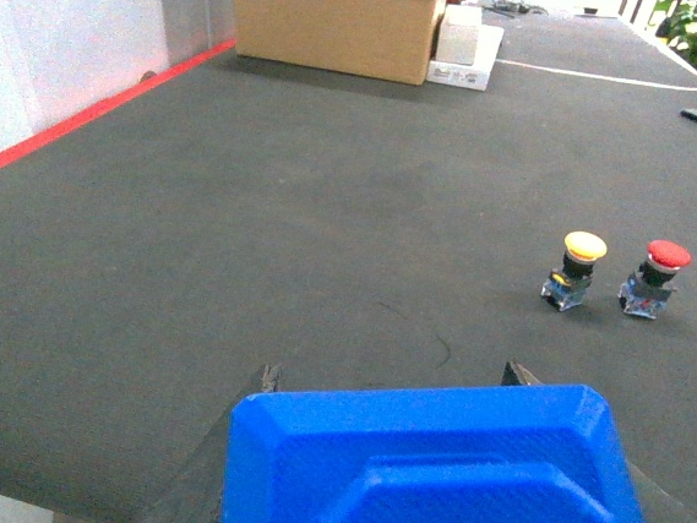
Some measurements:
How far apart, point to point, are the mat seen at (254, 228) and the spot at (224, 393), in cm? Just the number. 25
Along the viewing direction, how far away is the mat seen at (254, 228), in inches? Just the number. 24
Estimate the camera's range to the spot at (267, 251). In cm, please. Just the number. 56
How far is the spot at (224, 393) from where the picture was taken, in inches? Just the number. 16
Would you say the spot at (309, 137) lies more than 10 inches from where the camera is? Yes.
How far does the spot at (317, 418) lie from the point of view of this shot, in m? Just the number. 0.06
